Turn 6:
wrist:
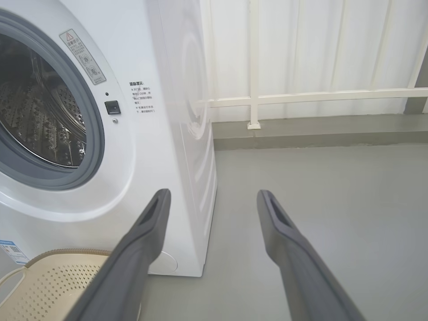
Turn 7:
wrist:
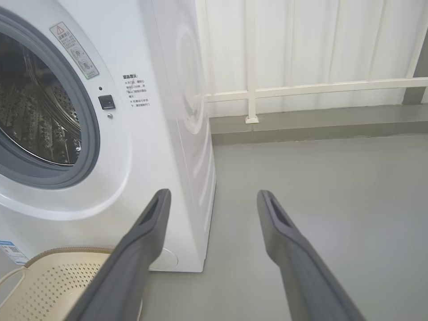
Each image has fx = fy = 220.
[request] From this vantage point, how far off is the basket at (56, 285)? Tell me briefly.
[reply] About 524 mm from the camera.
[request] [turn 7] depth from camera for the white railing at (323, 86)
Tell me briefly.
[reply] Its depth is about 1076 mm.
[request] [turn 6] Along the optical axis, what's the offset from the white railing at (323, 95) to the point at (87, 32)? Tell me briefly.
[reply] Something like -803 mm.
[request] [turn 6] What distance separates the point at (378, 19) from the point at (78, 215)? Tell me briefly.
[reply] They're about 1331 mm apart.
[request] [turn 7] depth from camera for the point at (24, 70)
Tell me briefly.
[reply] Somewhere near 501 mm.
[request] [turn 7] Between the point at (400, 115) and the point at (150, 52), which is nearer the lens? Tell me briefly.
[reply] Should be the point at (150, 52).
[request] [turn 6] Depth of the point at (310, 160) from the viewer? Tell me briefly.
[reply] About 1001 mm.
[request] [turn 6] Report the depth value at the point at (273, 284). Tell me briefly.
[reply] Close to 532 mm.
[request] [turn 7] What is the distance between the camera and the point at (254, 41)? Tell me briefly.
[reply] Its depth is about 1005 mm.
